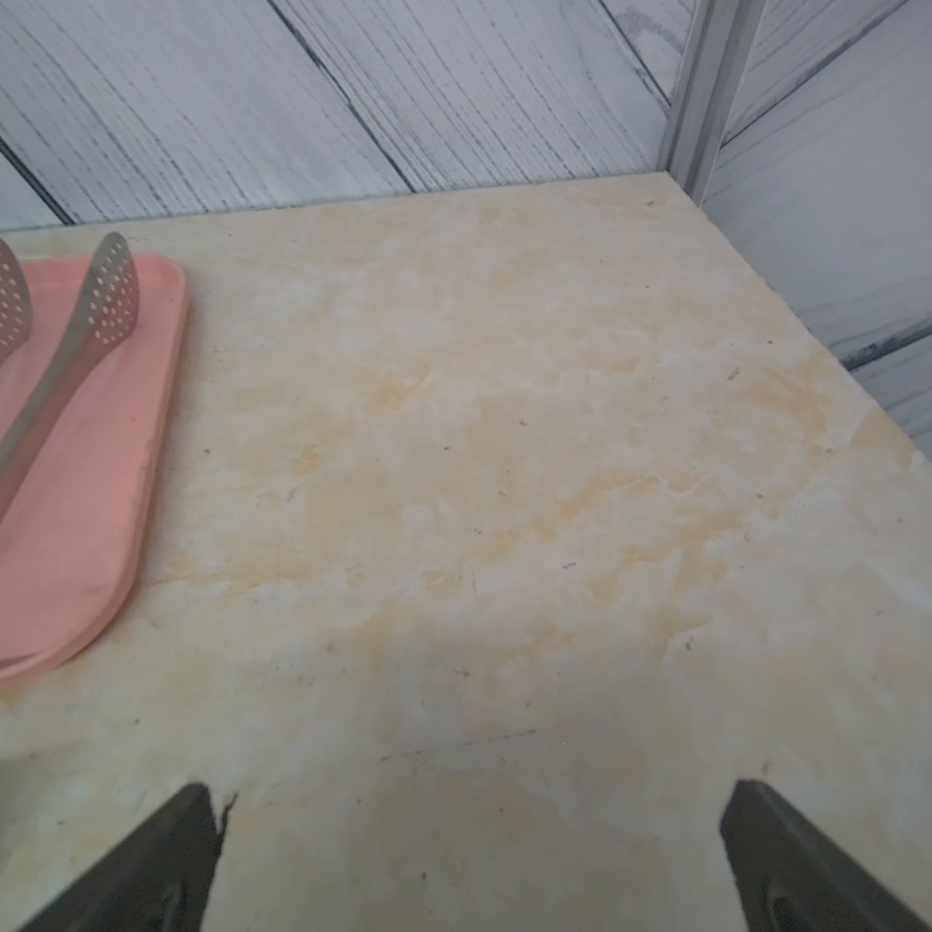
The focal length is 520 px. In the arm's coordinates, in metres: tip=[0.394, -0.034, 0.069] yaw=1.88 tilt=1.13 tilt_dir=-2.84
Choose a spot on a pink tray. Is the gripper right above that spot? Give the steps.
Pink tray: at (80, 615)
Spot straight below the gripper: (474, 839)
Error right in the picture ≈ -0.130 m
Error up in the picture ≈ 0.056 m
Picture right, in the arm's axes = (cos(yaw), sin(yaw)) = (cos(1.88), sin(1.88)) = (-0.304, 0.953)
Picture up, in the arm's axes = (-sin(yaw), cos(yaw)) = (-0.953, -0.304)
Move = error right × picture right + error up × picture up = -0.130 × (-0.304, 0.953) + 0.056 × (-0.953, -0.304) = (-0.014, -0.141) m
New position = tip + move = (0.394, -0.034) + (-0.014, -0.141) = (0.380, -0.175) m
Length of the move = √((-0.014)² + (-0.141)²) = 0.142 m
Lined up (within 0.02 m)? 0.142 ≥ 0.02, so no
